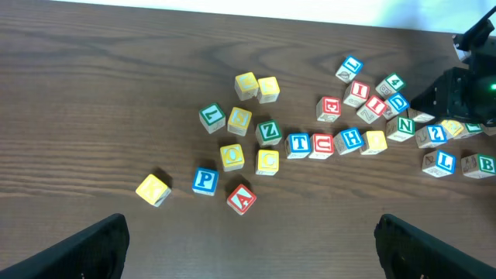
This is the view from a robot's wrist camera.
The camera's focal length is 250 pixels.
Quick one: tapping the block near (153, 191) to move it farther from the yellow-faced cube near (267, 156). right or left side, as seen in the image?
Right.

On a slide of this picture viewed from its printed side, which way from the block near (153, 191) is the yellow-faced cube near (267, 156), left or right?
Right.

